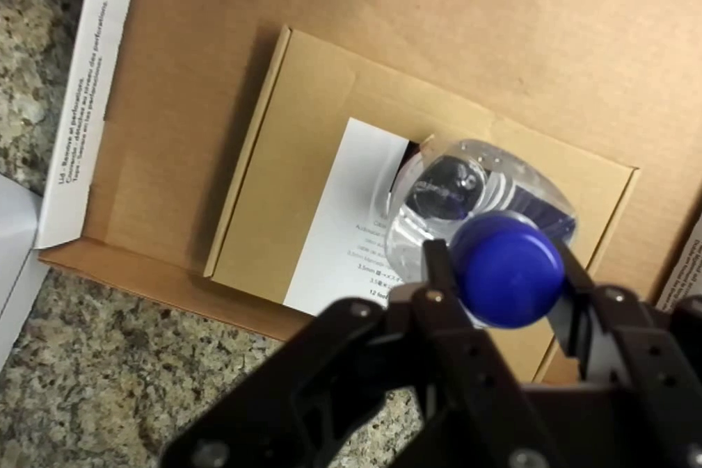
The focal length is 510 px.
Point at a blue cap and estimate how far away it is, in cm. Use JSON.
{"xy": [506, 256], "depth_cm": 14.7}
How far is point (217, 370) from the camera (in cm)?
37.1
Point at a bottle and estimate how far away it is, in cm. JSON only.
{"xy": [475, 180], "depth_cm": 20.4}
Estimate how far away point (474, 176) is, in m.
0.204
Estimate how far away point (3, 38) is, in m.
0.315
